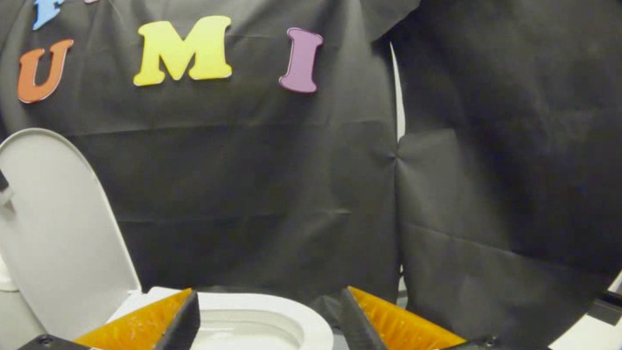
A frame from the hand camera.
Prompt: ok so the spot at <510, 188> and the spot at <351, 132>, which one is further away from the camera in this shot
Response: Of the pair the spot at <510, 188> and the spot at <351, 132>, the one farther out is the spot at <351, 132>.

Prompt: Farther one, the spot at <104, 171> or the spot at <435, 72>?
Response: Of the two, the spot at <104, 171> and the spot at <435, 72>, the farther is the spot at <104, 171>.

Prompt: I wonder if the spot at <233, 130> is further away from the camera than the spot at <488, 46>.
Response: yep

